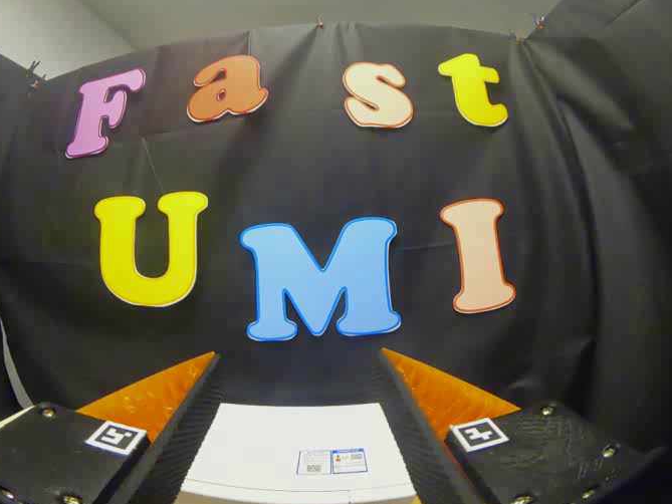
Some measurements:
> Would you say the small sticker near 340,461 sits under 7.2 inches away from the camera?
No.
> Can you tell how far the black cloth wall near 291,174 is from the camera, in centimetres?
The black cloth wall near 291,174 sits about 70.3 centimetres away.
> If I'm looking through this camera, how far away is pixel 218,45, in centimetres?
About 73.5 centimetres from the camera.
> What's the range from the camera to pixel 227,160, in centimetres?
Approximately 69.8 centimetres.
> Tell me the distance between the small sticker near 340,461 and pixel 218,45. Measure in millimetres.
Close to 1134 millimetres.
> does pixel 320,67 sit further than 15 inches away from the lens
Yes.
